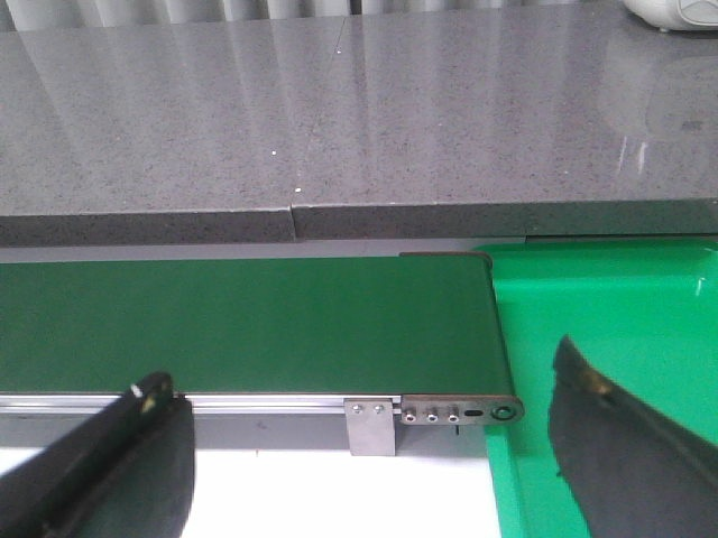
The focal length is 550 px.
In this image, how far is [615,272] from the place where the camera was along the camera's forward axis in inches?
21.34

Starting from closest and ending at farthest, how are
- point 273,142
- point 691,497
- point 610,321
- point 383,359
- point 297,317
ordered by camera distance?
1. point 691,497
2. point 383,359
3. point 297,317
4. point 610,321
5. point 273,142

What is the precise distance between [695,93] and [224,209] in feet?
1.824

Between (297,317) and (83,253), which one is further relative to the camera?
(83,253)

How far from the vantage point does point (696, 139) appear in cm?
56.8

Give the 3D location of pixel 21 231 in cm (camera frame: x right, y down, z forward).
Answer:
(-32.9, -2.4, 54.9)

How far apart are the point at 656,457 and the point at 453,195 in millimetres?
450

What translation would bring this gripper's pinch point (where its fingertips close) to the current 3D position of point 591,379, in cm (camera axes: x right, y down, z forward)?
(4.0, -0.9, -1.5)

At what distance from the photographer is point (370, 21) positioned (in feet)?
3.190

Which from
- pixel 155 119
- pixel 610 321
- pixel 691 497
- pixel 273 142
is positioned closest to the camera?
pixel 691 497

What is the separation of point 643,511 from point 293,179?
1.647ft

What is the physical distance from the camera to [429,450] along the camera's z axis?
16.51 inches

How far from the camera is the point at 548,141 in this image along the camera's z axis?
1.919 ft

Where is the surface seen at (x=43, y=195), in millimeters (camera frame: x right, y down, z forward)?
(-317, -62, 567)

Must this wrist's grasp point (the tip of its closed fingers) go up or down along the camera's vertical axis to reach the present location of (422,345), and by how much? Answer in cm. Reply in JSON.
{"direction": "down", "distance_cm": 3.4}

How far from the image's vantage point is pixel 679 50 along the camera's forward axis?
760 mm

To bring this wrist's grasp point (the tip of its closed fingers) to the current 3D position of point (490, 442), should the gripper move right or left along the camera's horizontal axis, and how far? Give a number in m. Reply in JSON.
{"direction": "right", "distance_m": 0.092}

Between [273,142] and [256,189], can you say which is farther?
[273,142]

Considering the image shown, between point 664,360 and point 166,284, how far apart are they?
0.428 metres

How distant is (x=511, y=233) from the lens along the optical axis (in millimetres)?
523

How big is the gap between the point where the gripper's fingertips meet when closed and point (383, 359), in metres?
0.289

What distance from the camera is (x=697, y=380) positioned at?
45.0 centimetres

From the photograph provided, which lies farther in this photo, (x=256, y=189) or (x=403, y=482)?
(x=256, y=189)

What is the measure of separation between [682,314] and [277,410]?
1.234ft

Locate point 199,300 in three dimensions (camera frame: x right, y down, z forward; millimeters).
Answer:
(-131, 38, 462)

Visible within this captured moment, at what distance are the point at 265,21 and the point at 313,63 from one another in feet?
0.851

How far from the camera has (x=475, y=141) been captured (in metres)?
0.598
